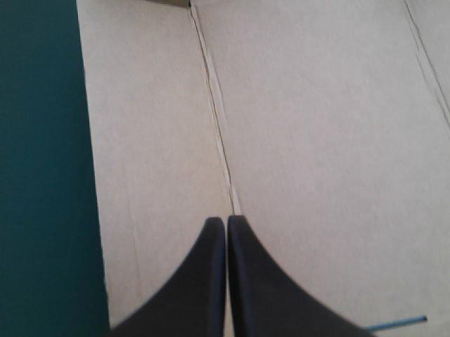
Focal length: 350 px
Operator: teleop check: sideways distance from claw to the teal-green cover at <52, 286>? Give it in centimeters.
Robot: Approximately 13.0 cm left.
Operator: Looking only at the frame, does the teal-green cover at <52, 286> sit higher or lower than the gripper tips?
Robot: The teal-green cover at <52, 286> is lower in the frame.
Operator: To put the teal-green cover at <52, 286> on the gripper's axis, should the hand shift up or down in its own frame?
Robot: It's down.
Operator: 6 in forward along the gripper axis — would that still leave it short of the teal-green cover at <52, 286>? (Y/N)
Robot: N
